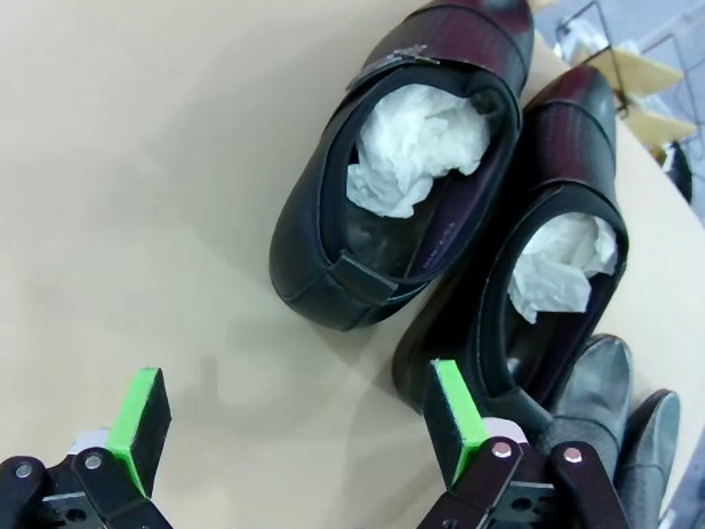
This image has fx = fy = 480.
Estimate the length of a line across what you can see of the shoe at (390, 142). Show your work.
Real span ~ 8.3 cm
Endpoints: (334, 113), (495, 197)
Apparent span = sqrt((495 - 334)**2 + (197 - 113)**2) = 182 px
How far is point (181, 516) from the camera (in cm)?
23.5
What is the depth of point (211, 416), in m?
0.25
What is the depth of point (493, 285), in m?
0.20
